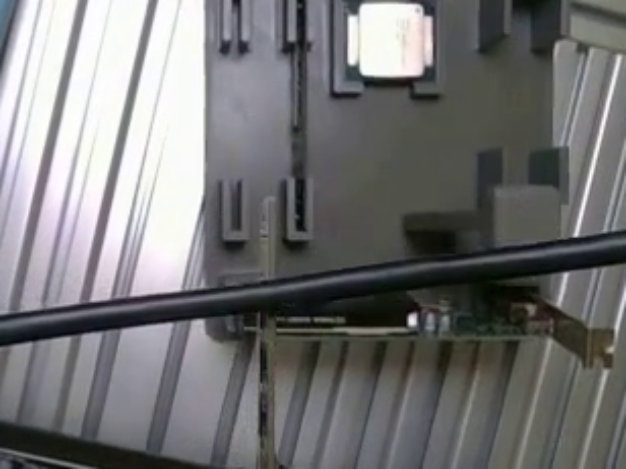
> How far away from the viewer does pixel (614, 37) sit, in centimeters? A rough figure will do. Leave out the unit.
52
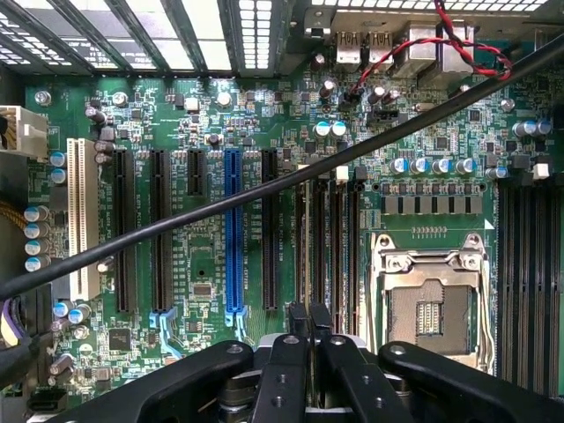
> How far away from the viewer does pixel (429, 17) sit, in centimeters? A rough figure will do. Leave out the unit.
17
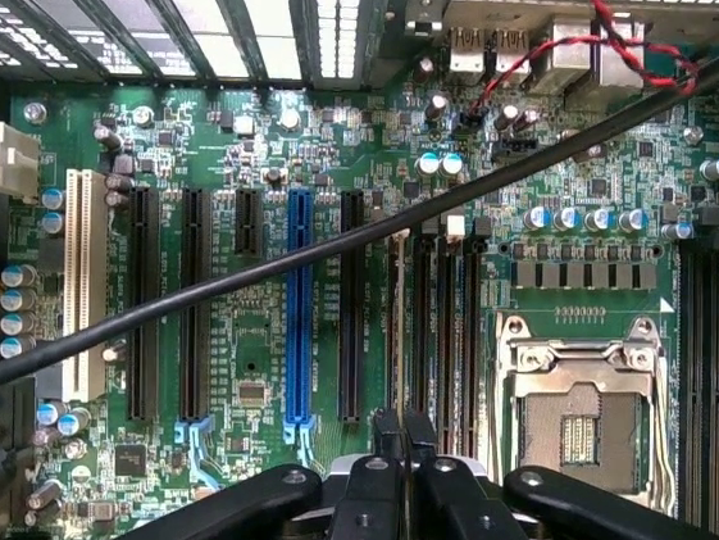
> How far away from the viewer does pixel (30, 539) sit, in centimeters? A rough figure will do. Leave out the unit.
19
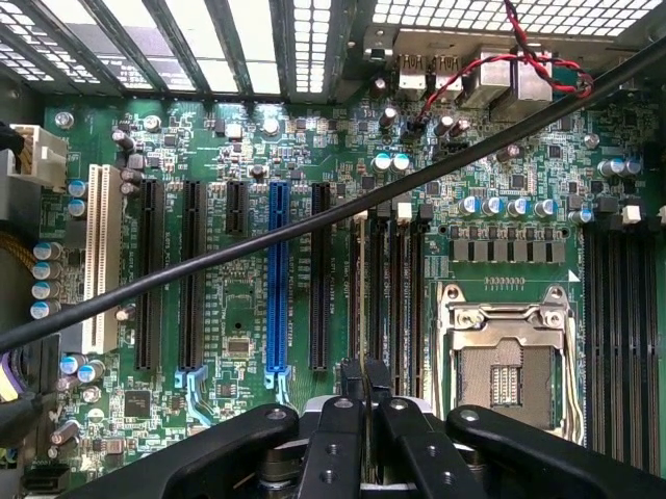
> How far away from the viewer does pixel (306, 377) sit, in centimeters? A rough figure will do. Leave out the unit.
20
